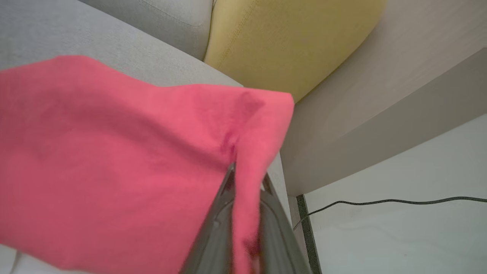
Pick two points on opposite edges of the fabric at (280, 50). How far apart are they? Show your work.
Actual span ≈ 37.5 cm
Edge pixels: (207, 50), (353, 50)
Apparent span = 353 − 207 = 146 px
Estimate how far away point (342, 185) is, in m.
0.66
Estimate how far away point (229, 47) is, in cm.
45.4
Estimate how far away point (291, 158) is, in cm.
58.9
